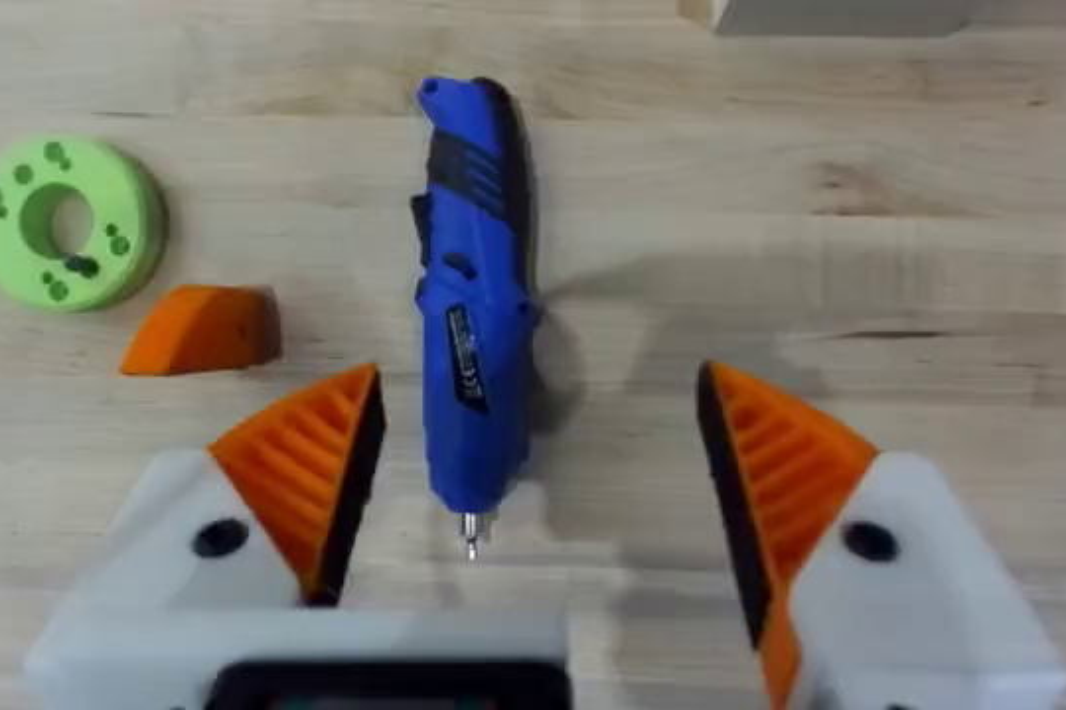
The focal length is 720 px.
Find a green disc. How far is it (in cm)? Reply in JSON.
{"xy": [54, 168], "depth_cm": 35.6}
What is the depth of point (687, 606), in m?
0.363
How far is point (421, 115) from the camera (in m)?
0.367
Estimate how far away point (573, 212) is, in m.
0.364
